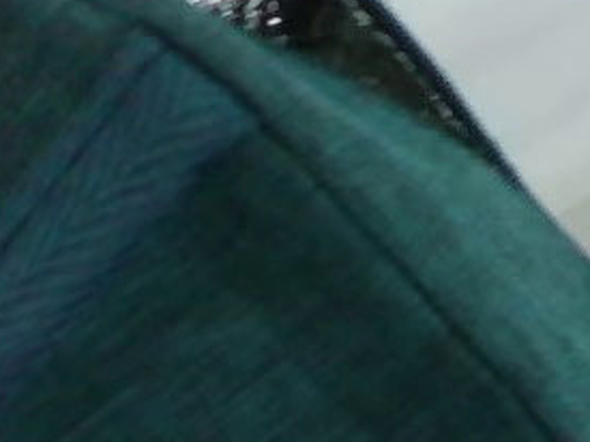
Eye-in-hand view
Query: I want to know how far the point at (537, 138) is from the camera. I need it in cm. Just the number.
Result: 127.2
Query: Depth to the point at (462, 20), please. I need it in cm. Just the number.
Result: 87.5
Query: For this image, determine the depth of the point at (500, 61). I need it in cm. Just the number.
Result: 98.8
